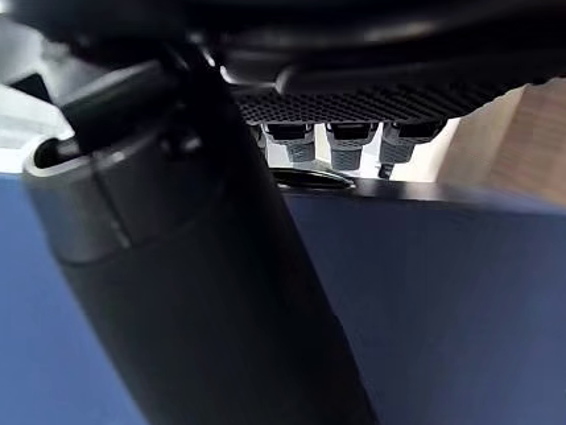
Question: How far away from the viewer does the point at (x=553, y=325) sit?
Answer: Approximately 108 millimeters

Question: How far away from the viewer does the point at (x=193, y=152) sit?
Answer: Approximately 55 millimeters

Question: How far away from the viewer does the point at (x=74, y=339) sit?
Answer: Approximately 95 millimeters

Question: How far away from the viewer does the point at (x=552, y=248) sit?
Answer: Approximately 104 millimeters

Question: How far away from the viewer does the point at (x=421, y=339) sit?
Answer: Approximately 104 millimeters

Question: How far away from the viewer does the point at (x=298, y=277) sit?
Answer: Approximately 64 millimeters

